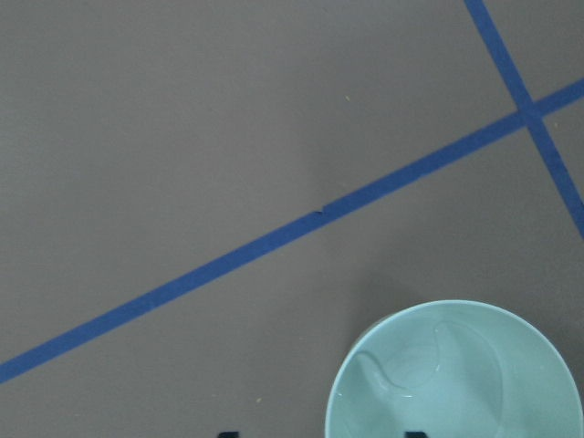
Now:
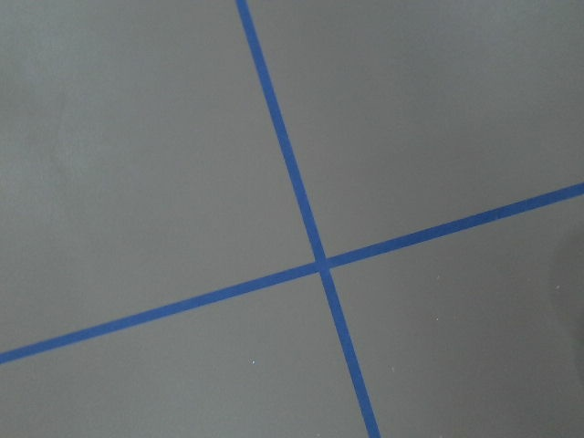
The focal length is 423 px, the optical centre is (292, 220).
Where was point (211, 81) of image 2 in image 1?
out of view
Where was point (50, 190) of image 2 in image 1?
out of view
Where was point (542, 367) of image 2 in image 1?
out of view
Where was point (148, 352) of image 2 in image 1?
out of view
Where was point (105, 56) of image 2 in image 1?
out of view
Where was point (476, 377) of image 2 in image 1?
out of view
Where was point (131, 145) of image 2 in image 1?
out of view
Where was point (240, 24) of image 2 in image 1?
out of view
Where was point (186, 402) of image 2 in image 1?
out of view
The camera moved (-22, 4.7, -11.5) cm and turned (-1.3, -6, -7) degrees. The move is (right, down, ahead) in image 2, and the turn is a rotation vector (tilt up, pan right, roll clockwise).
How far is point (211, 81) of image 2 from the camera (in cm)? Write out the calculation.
Match in image 1: out of view, so can't triangulate
Estimated depth ≈ 40.2 cm
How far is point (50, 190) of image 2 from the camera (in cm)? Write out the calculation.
Match in image 1: out of view, so can't triangulate
Estimated depth ≈ 41.1 cm
